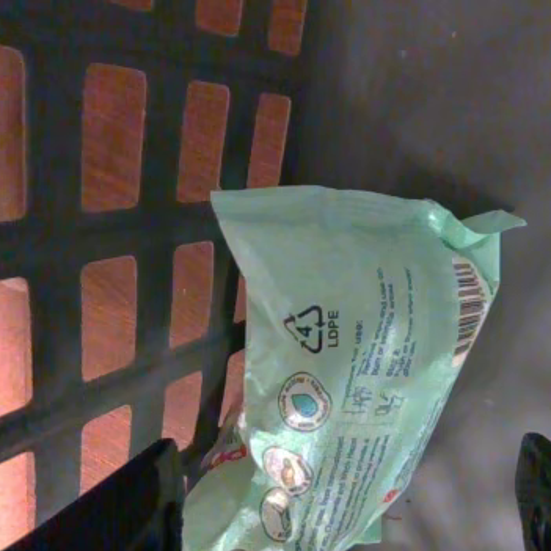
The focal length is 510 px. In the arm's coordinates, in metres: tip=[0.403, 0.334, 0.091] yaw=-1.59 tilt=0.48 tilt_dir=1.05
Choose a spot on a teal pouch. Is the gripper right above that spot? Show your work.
Teal pouch: pixel (371, 272)
Spot straight below the gripper: (388, 413)
Gap right in the image ≈ -0.004 m
Gap up in the image ≈ 0.033 m
Image right, in the arm's axes = (cos(yaw), sin(yaw)) = (cos(-1.59), sin(-1.59)) = (-0.019, -1.000)
Image up, in the arm's axes = (-sin(yaw), cos(yaw)) = (1.000, -0.019)
Move = gap right × image right + gap up × image up = -0.004 × (-0.019, -1.000) + 0.033 × (1.000, -0.019) = (0.033, 0.003) m
New position = tip + move = (0.403, 0.334) + (0.033, 0.003) = (0.436, 0.337) m
Length of the move = √(0.033² + 0.003²) = 0.033 m
Lined up (within 0.02 m)? 0.033 ≥ 0.02, so no
